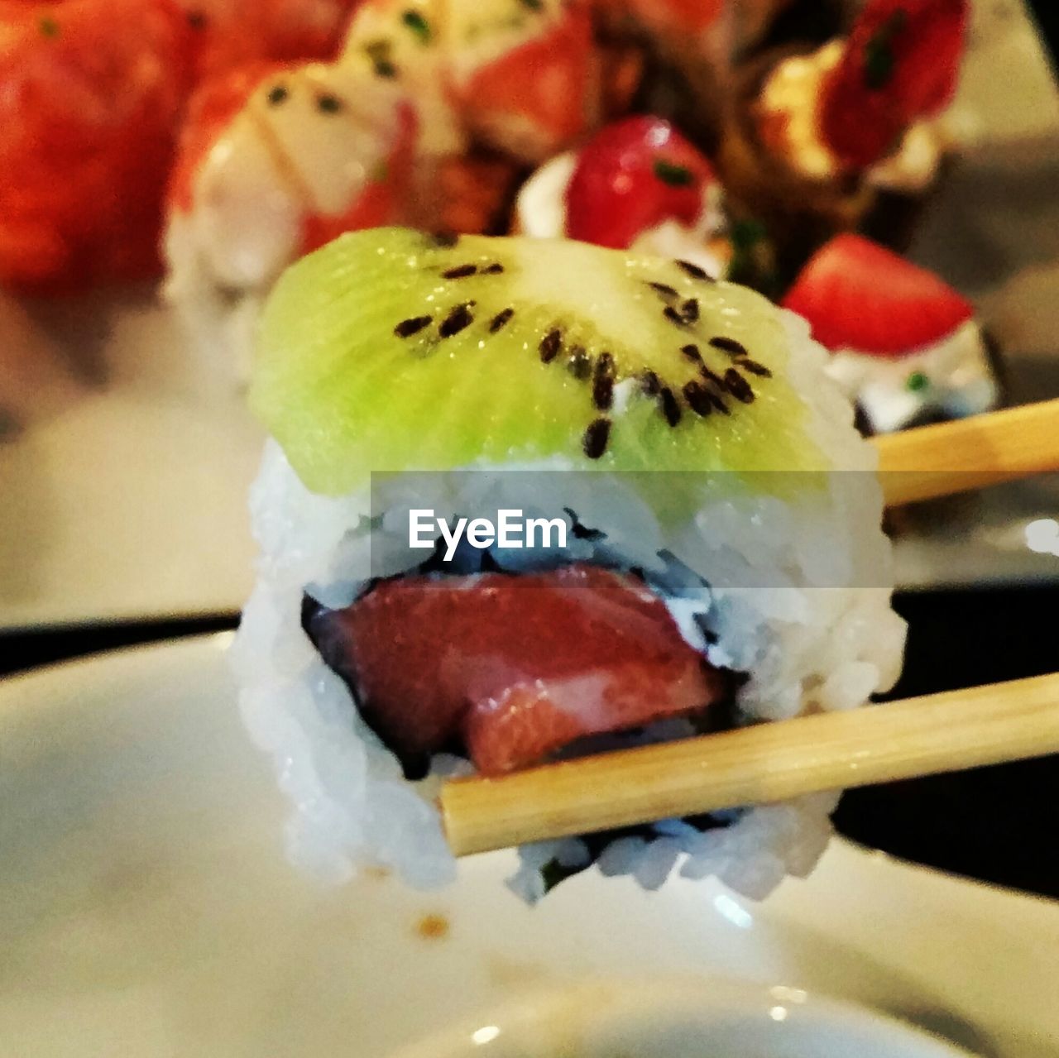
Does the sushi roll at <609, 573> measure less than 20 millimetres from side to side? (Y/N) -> N
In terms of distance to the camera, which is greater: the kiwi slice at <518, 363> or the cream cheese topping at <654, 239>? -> Probably the cream cheese topping.
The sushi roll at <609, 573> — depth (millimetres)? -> 108 millimetres.
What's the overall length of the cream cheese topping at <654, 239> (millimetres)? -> Around 24 millimetres, longest side.
